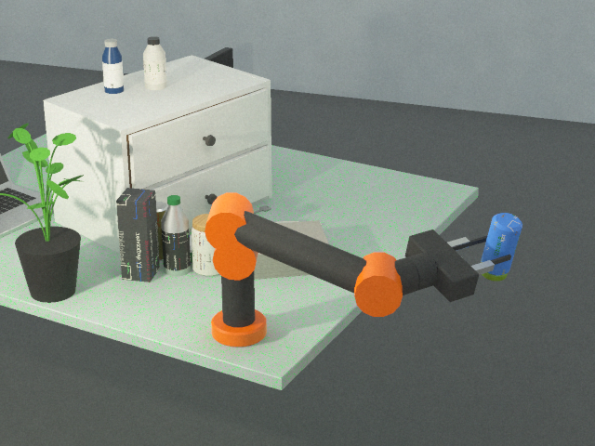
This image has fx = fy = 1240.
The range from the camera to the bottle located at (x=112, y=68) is 3.01 m.
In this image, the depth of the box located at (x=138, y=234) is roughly 2.80 m.
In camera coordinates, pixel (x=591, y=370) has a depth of 4.05 m.
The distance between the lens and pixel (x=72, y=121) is 2.94 m.
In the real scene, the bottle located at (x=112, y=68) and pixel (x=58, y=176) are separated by 0.30 m, point to point.
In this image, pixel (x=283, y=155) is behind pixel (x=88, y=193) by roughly 0.54 m.
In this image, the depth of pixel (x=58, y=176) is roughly 3.06 m.
